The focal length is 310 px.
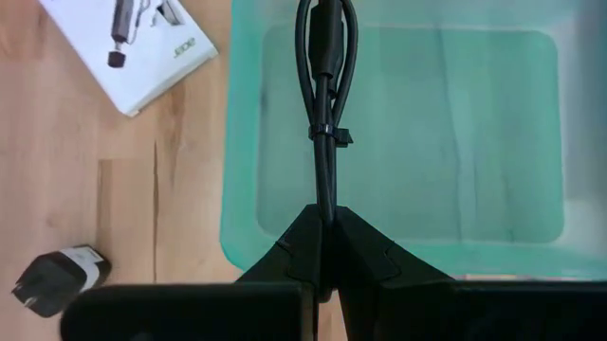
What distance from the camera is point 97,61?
22.7 cm

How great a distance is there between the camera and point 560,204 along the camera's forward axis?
0.762 feet

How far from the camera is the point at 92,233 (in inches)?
9.11

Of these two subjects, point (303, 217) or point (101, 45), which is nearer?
point (303, 217)

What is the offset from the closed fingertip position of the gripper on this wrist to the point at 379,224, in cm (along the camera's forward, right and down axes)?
(12.3, 4.8, 2.3)

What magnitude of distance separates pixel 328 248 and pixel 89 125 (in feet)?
0.761

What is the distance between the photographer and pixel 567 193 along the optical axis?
0.231 meters

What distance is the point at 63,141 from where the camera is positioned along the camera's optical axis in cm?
23.7

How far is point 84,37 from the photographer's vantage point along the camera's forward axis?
229mm

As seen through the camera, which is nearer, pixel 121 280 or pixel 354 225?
pixel 354 225

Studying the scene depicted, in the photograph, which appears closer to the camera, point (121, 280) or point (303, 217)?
point (303, 217)

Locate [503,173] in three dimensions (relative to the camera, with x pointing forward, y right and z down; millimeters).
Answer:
(234, 153, 3)

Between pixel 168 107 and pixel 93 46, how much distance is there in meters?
0.068

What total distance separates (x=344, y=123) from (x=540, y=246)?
0.173m

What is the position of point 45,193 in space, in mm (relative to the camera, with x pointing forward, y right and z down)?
(233, -195, 18)

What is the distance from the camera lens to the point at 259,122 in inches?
9.37

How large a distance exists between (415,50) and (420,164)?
0.090 metres

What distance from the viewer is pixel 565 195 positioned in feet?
0.760

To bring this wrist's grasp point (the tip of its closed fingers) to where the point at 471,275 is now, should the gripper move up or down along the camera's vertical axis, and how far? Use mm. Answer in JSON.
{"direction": "down", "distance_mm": 60}

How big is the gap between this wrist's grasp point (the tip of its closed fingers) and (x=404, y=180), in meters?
0.142

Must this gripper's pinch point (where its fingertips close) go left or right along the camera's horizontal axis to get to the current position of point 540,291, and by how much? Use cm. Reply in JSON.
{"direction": "right", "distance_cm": 1.7}

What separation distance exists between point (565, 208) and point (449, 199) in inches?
3.47

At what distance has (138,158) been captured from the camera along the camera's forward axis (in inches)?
9.28

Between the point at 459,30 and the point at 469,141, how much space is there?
3.49 inches

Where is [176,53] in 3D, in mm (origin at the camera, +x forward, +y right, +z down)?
(227, -92, -86)
